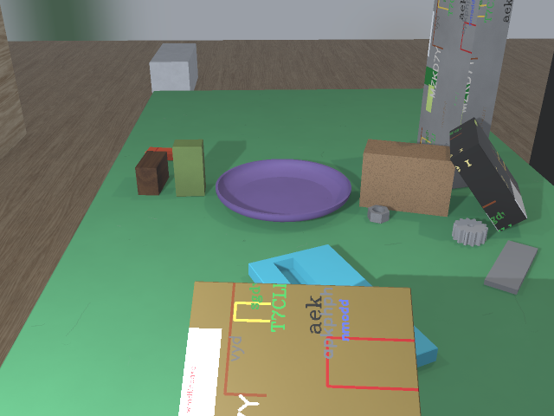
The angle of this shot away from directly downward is 63 degrees.
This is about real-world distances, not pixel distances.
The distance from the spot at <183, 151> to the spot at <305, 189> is 14.0 centimeters.
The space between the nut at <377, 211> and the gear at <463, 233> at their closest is 6.3 centimeters.
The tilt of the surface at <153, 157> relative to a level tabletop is 0 degrees.
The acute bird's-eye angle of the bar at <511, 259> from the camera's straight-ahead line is 33 degrees.
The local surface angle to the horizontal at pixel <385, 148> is 0 degrees.
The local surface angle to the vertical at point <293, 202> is 90 degrees.
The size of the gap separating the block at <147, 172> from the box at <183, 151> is 1.7 centimeters.
